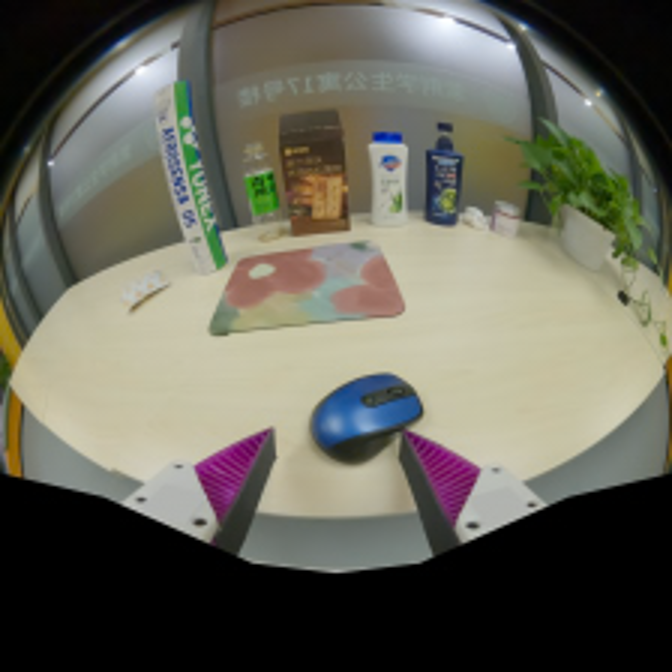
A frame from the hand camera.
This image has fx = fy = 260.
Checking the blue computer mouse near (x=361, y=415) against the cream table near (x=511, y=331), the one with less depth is the blue computer mouse.
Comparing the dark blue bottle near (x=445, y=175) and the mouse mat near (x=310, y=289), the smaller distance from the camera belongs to the mouse mat.
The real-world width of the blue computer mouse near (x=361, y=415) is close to 6 cm.
